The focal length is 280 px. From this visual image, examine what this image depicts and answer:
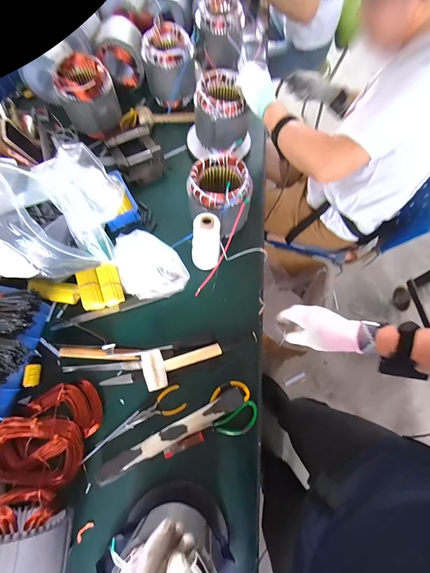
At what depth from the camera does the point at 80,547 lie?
1.728 ft

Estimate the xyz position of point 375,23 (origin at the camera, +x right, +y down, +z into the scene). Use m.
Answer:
(0.394, -0.648, 0.679)

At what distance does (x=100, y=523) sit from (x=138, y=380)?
10.55 inches

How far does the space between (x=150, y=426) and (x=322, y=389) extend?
3.463 ft

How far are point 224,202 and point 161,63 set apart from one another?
1.819 feet

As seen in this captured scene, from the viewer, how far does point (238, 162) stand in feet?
2.150

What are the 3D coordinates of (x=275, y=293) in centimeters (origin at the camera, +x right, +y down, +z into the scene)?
(26.8, 3.0, 123.0)

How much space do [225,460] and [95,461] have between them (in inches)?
10.54

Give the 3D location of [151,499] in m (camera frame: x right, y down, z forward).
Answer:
(-0.126, 0.428, 0.554)

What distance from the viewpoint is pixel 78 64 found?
30.77 inches

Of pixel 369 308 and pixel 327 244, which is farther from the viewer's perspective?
pixel 369 308

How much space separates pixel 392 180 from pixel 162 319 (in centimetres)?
74.4

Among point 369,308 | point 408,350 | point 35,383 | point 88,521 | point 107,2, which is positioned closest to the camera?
point 408,350

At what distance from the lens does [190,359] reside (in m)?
0.624

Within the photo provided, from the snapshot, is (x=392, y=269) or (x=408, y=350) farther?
(x=392, y=269)

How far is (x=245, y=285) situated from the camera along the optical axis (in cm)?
70.7

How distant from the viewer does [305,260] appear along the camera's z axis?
113.6 centimetres

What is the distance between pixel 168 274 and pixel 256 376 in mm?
331

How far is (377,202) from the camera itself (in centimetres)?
84.8

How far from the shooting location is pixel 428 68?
1.998 ft

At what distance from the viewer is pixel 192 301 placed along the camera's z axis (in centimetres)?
70.0

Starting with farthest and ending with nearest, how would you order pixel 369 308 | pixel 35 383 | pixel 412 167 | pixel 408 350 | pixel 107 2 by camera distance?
pixel 369 308 → pixel 107 2 → pixel 412 167 → pixel 35 383 → pixel 408 350
